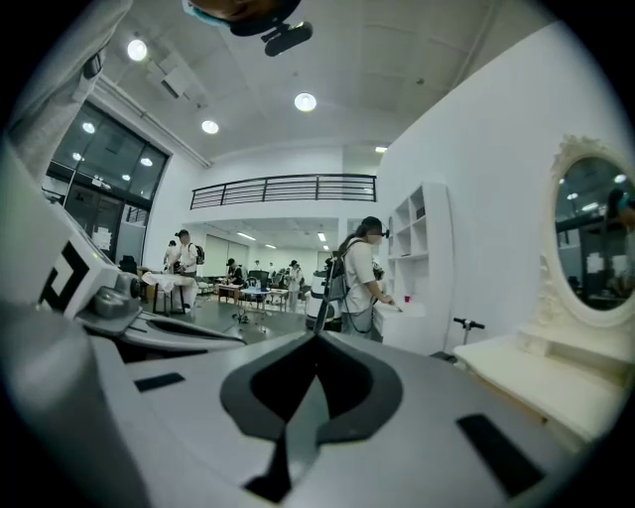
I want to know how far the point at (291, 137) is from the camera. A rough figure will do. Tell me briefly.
The distance between the lens and the point at (291, 137) is 373 cm.
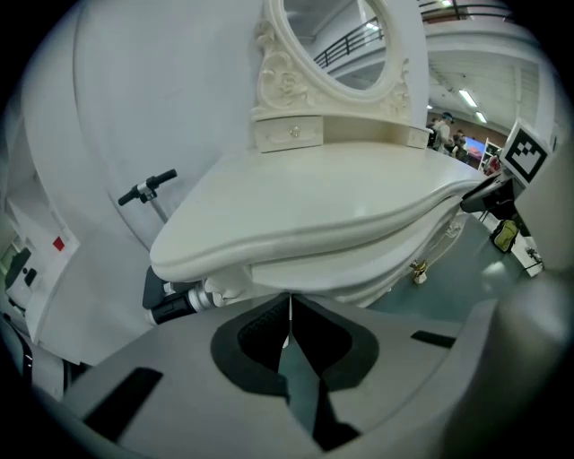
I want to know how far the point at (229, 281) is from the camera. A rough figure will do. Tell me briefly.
The distance between the lens and the point at (229, 281) is 14 cm.
